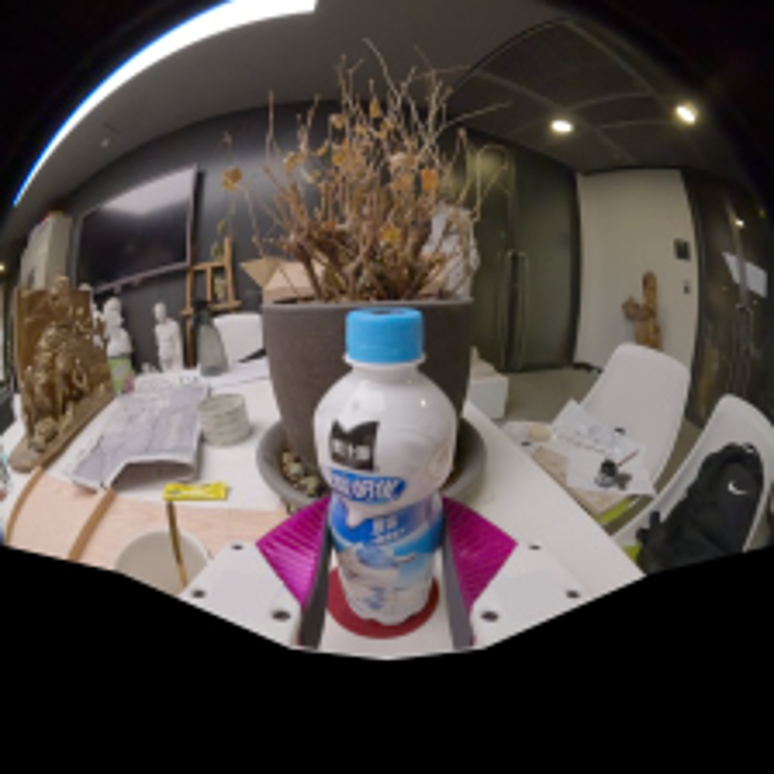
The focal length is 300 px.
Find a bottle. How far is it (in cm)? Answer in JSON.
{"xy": [385, 437], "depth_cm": 9.5}
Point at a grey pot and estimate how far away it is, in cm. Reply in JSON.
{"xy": [305, 343], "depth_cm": 23.2}
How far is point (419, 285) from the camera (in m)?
0.28
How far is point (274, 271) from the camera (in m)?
0.63
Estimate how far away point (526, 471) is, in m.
0.35
